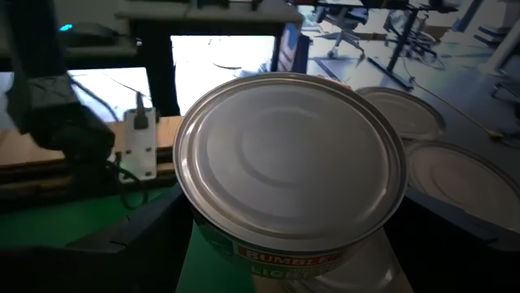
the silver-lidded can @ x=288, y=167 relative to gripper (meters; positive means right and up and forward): -0.003, 0.018, -0.014
